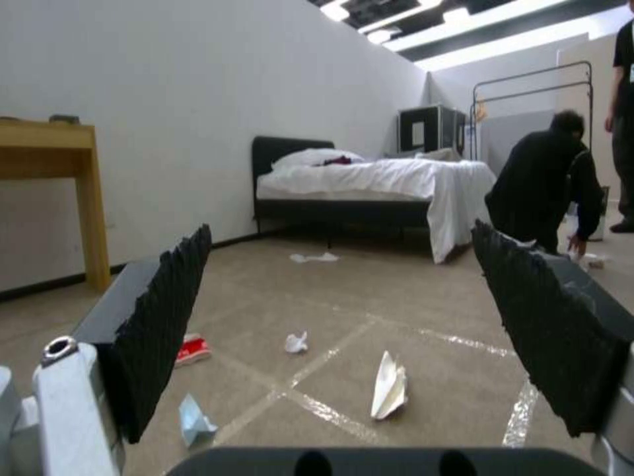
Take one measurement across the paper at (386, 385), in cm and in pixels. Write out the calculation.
Real size: about 9.3 cm
Endpoints: (374, 384), (406, 389)
Apparent size = sqrt((406 - 374)^2 + (389 - 384)^2) = 32 px
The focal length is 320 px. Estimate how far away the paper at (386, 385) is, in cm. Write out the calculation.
Depth = focal length * real size / apparent size = 320 * 9.3 / 32 = 93.0 cm
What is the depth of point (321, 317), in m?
1.518
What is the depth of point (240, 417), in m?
0.910
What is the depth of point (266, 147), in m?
3.540
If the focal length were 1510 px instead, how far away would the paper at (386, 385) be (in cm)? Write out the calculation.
Depth = focal length * real size / apparent size = 1510 * 9.3 / 32 = 438.8 cm
